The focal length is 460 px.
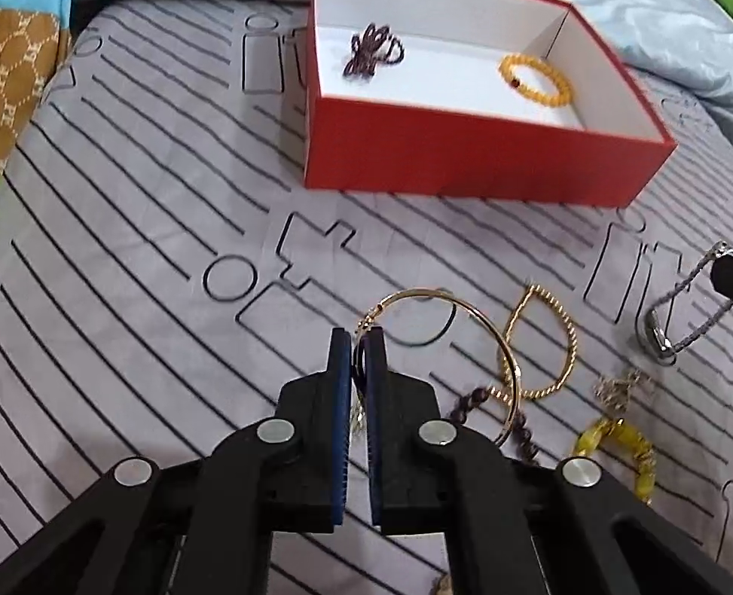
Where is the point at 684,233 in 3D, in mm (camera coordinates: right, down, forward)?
(244, -38, 293)

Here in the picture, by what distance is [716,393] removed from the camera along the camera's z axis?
0.235 meters

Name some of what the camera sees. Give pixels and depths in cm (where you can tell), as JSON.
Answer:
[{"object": "dark beaded string", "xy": [376, 52]}, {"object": "orange bead bracelet", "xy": [534, 78]}, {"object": "gold bead chain", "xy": [564, 342]}, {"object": "thin gold bangle", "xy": [477, 327]}, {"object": "dark bead bracelet", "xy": [470, 402]}, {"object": "striped grey cover", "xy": [169, 221], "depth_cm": 22.0}]

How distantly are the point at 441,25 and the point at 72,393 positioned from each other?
369 mm

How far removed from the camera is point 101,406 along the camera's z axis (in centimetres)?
17.3

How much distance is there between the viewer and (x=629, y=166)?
0.247m

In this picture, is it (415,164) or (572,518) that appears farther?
(415,164)

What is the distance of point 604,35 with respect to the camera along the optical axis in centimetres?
37.5

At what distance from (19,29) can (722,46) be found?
3.109ft

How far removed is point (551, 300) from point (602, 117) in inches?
6.83

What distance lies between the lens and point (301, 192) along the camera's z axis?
246 millimetres

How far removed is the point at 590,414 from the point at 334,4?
33.7 cm

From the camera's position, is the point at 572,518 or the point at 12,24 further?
the point at 12,24

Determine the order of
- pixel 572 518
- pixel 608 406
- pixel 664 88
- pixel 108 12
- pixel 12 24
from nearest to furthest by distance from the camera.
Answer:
pixel 572 518, pixel 608 406, pixel 12 24, pixel 108 12, pixel 664 88

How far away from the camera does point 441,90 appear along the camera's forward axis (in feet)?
1.020

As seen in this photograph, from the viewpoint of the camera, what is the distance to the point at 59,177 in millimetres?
215

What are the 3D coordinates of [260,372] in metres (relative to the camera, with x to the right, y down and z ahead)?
(-0.046, 0.034, 0.197)

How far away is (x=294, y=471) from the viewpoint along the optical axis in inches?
2.88
